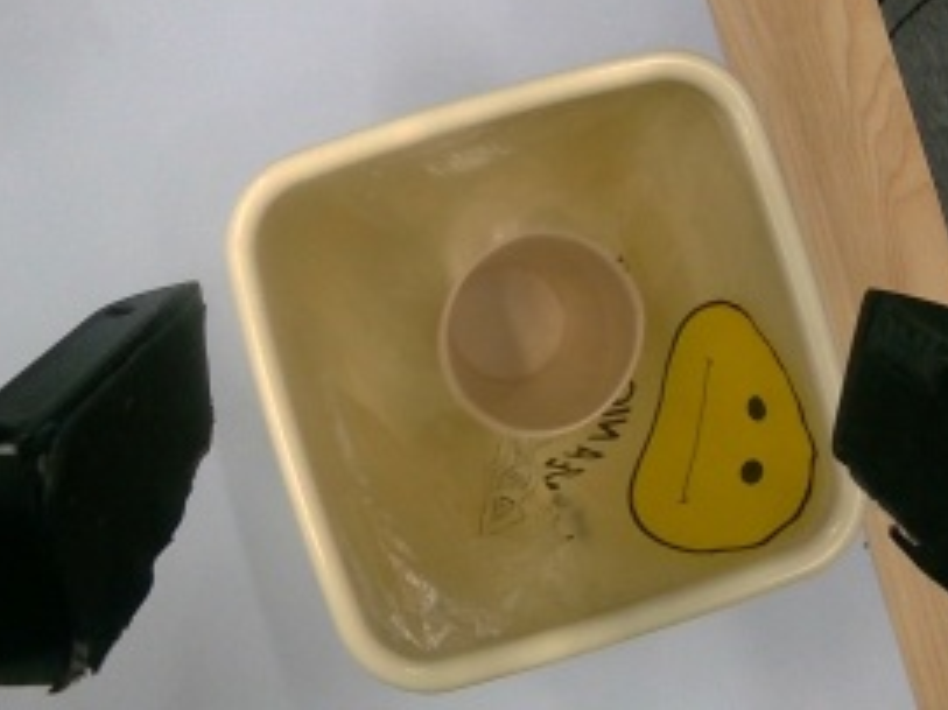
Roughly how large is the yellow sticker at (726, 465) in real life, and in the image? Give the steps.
Actual span ≈ 7.1 cm
Edge pixels: (700, 552), (766, 337)
Span in pixels = √((766 − 700)² + (552 − 337)²) = 225 px
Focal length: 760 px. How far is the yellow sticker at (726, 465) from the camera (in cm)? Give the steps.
Depth = focal length × actual span ÷ span in pixels = 760 × 7.1 ÷ 225 = 24.0 cm
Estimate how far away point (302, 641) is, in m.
0.355
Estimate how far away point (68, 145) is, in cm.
35.4
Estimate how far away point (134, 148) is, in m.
0.355
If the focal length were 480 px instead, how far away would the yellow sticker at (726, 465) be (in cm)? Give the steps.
Depth = focal length × actual span ÷ span in pixels = 480 × 7.1 ÷ 225 = 15.1 cm
